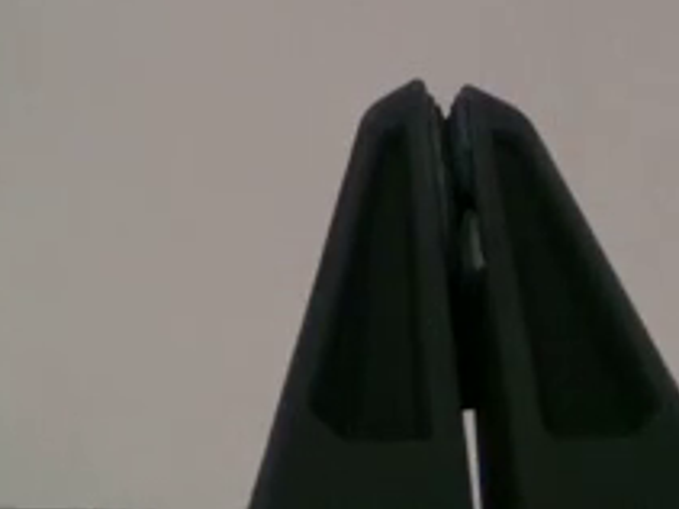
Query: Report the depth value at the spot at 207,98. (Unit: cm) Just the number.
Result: 42.8
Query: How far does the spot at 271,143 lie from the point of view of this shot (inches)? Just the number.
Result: 16.2
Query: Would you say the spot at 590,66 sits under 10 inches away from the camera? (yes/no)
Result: No
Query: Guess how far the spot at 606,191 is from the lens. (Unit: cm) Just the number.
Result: 39.3
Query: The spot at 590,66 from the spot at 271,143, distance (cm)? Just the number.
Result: 14.1
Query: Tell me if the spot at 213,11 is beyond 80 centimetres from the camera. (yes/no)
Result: No
